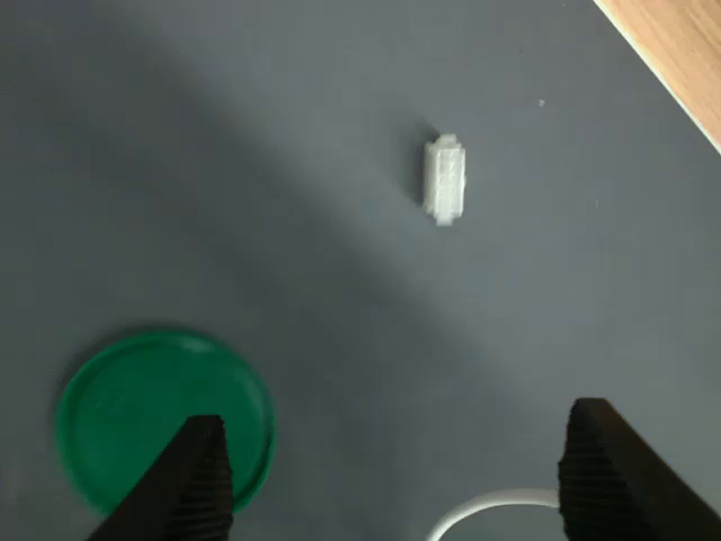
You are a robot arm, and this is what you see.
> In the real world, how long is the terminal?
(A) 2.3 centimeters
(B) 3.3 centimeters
(B)
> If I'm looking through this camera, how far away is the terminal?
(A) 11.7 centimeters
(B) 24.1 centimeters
(B)
